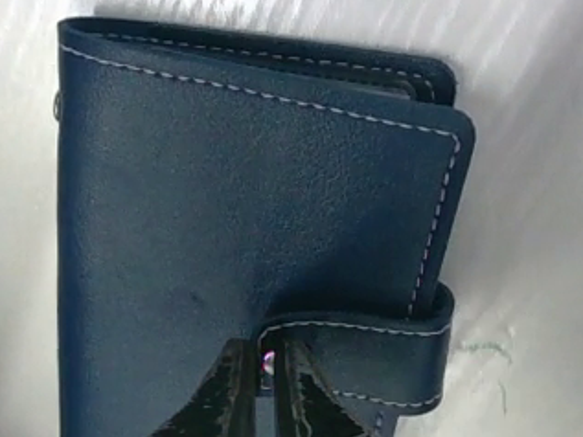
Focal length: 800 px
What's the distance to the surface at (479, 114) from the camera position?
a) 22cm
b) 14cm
b
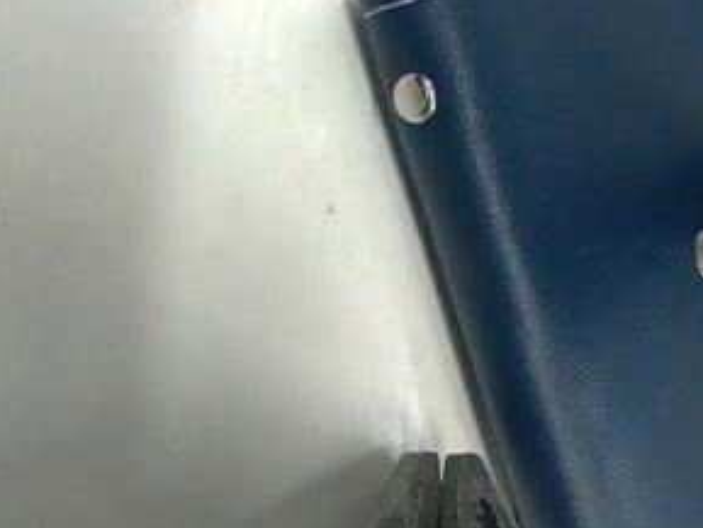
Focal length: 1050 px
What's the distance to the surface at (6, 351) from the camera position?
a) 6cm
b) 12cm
b
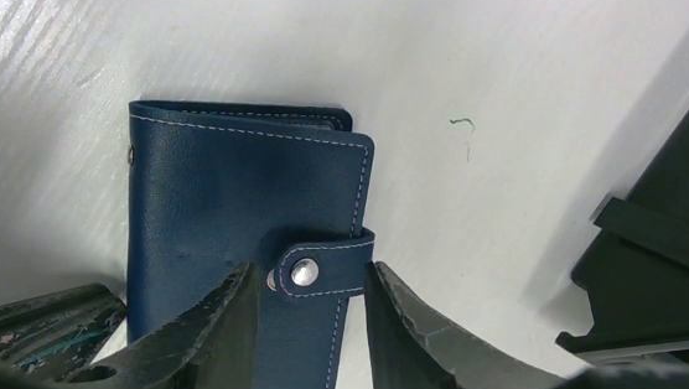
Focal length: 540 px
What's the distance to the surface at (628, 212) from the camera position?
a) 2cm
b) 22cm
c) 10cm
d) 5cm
b
